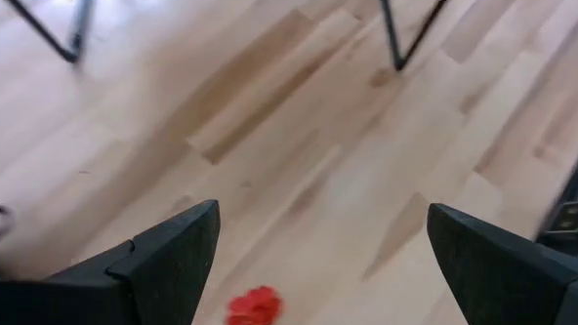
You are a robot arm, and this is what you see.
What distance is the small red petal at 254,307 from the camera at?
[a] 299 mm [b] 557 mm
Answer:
[a] 299 mm
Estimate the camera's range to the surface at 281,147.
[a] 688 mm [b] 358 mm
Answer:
[b] 358 mm
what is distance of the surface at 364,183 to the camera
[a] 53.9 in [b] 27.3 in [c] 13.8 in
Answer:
[c] 13.8 in
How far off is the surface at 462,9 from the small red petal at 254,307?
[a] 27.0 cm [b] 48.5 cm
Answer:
[b] 48.5 cm
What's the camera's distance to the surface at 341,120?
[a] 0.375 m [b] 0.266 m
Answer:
[a] 0.375 m
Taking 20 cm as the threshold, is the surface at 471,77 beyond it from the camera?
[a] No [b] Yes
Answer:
[b] Yes
